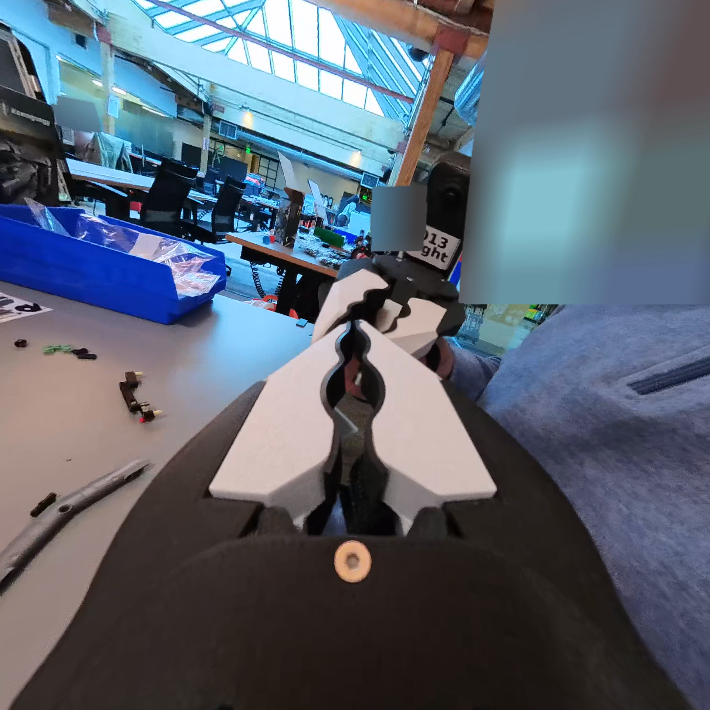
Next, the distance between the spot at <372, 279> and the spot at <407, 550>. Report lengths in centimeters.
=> 17.8 centimeters
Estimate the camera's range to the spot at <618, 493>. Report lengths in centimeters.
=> 16.1 centimeters
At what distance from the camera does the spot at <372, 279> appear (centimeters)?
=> 20.7 centimeters
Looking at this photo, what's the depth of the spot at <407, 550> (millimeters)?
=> 51 millimeters
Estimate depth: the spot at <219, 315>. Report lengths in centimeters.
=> 58.7 centimeters
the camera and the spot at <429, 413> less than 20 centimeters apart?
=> yes
